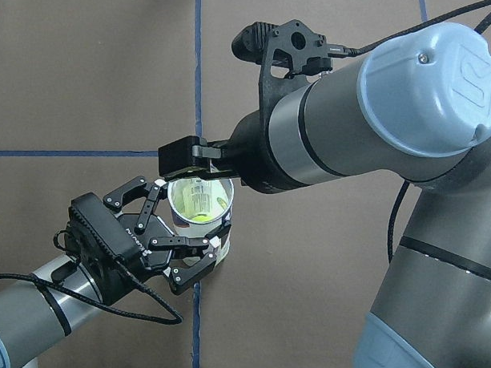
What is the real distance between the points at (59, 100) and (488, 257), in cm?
74.1
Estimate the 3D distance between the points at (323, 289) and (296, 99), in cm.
46.5
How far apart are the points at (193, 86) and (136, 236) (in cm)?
39.9
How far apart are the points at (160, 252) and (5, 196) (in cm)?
36.4
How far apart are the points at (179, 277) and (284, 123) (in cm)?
25.3
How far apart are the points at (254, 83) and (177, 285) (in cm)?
46.1
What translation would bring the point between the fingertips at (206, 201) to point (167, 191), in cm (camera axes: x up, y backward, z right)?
1.1, 3.0, -4.4
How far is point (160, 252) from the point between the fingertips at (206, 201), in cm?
9.7
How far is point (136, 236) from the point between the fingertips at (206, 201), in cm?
10.3
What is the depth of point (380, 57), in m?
0.337
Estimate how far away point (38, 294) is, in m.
0.549
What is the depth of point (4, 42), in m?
0.969
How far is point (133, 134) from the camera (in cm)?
90.8
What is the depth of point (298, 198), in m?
0.872
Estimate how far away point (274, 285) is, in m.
0.821
